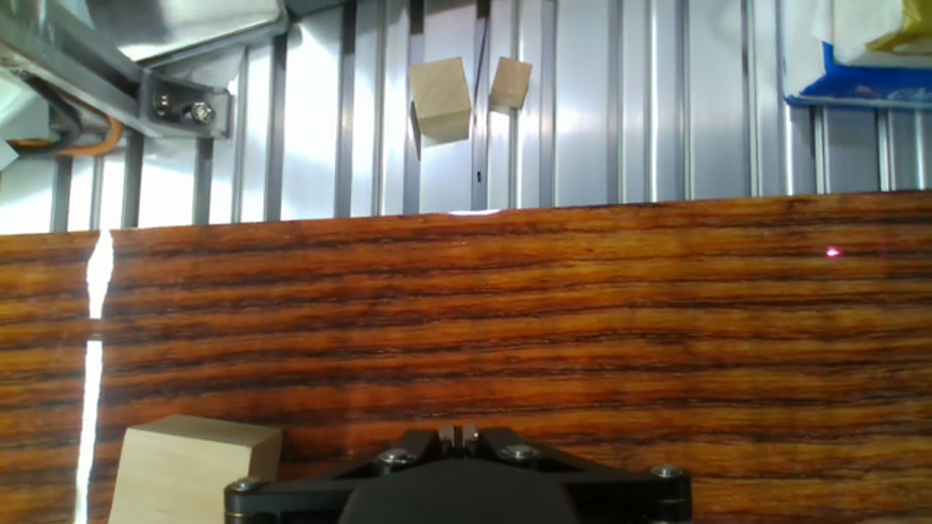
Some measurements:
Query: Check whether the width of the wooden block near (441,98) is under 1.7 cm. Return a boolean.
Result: false
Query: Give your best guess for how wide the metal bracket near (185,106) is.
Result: 2.8 cm
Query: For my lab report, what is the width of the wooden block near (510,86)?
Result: 2.0 cm
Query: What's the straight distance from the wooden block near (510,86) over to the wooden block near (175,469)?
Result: 26.1 cm
